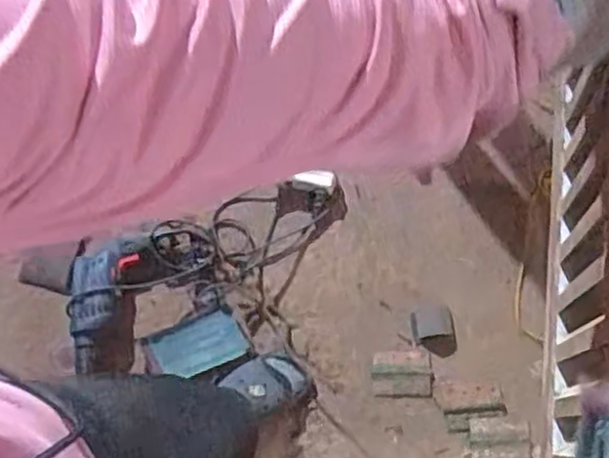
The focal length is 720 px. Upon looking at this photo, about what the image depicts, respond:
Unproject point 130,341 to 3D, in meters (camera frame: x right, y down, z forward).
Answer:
(-0.298, 0.194, 1.281)

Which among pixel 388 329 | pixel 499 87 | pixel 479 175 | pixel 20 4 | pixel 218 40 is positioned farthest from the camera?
pixel 479 175

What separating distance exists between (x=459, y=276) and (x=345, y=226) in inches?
8.92

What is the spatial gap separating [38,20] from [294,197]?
3.639ft

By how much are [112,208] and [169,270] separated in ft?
3.461

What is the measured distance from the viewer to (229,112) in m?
0.272

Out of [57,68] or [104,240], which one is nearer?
[57,68]

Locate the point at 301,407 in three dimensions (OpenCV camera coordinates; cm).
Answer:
(-0.4, 30.1, 121.9)

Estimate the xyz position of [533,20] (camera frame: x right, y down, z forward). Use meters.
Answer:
(0.099, -0.090, 0.306)

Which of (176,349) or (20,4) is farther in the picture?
(176,349)

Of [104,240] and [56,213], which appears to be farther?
[104,240]

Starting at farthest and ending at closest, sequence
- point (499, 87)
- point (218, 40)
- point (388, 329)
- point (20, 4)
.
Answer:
point (388, 329) > point (499, 87) > point (218, 40) > point (20, 4)

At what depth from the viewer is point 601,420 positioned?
0.322 metres

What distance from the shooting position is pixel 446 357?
4.082ft

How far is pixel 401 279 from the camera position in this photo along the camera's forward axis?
4.235 feet

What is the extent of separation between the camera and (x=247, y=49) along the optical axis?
0.263 m

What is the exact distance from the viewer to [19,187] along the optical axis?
0.240m

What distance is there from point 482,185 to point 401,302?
32.3 centimetres

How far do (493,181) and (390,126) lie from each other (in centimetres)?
115.0

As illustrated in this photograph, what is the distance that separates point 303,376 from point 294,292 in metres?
0.150

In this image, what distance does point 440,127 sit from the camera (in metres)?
0.329

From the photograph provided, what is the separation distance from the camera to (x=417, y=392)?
4.057ft

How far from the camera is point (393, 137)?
1.080ft
